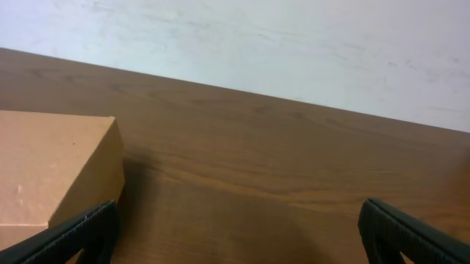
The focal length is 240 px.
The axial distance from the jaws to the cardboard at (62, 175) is 0.071 meters.
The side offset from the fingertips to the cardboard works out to 0.125 meters left.
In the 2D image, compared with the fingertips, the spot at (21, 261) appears lower.
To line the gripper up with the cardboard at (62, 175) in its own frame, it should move 0.125 meters left and 0.031 meters down.
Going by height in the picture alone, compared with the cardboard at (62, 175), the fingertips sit lower.
